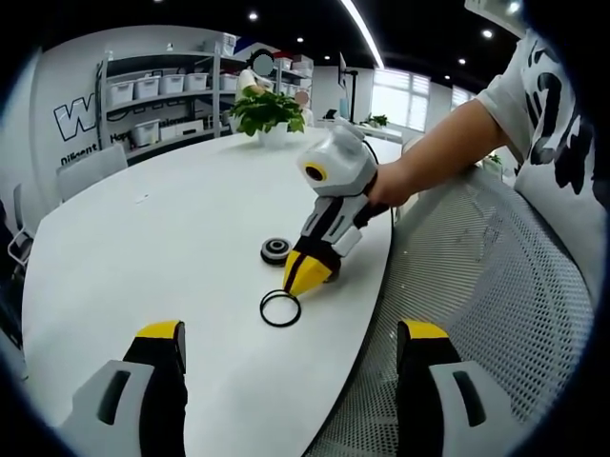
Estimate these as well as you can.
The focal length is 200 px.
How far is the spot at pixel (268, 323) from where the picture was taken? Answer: It's roughly 195 mm from the lens.
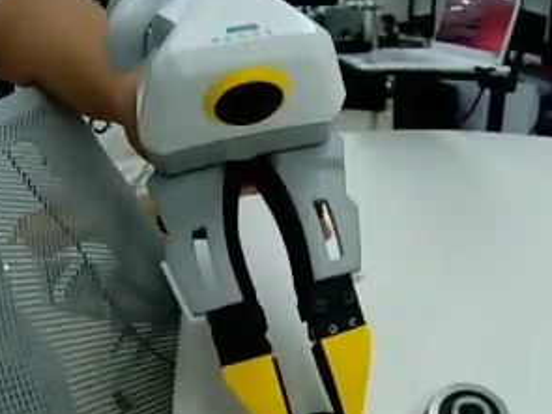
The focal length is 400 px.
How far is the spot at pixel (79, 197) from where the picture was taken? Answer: It's roughly 239 mm from the lens.
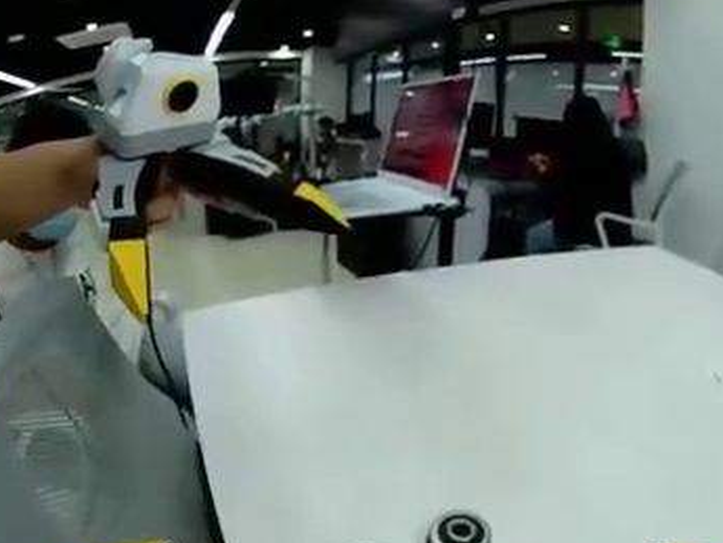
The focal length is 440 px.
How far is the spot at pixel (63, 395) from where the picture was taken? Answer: It's roughly 225 mm from the lens.
